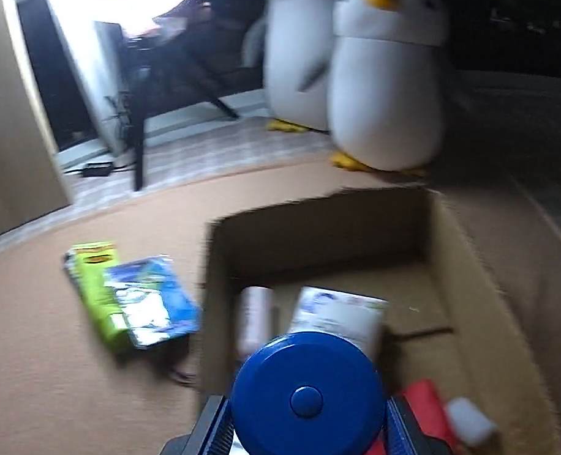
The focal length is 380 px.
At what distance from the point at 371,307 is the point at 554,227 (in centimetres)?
23.1

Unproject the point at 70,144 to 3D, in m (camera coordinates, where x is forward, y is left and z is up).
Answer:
(0.569, 0.356, 0.159)

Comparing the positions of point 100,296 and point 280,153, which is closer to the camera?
point 100,296

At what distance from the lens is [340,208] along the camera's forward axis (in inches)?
10.68

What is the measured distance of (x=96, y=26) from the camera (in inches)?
17.13

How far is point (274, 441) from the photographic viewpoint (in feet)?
0.294

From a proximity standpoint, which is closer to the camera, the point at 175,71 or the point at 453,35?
the point at 175,71

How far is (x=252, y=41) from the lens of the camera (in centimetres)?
47.1

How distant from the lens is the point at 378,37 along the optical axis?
0.298 m

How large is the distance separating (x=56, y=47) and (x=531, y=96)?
2.508 ft

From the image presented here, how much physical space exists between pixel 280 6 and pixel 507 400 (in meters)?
0.452

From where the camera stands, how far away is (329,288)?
27.8 centimetres

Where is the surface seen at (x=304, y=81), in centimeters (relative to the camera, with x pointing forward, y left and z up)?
(38.2, -2.3, 15.8)

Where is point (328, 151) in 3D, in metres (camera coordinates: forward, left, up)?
(0.439, -0.055, 0.090)

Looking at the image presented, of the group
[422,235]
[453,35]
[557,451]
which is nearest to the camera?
[557,451]

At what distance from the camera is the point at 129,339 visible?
26.3 cm

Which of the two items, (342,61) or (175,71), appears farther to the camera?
(175,71)

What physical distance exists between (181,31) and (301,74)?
0.173 m

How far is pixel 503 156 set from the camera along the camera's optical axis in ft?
1.293

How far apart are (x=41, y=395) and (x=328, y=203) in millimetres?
282

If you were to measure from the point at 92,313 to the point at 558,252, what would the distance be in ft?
1.349

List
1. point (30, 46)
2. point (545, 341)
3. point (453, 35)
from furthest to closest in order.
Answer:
point (453, 35), point (30, 46), point (545, 341)

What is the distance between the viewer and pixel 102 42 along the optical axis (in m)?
0.453
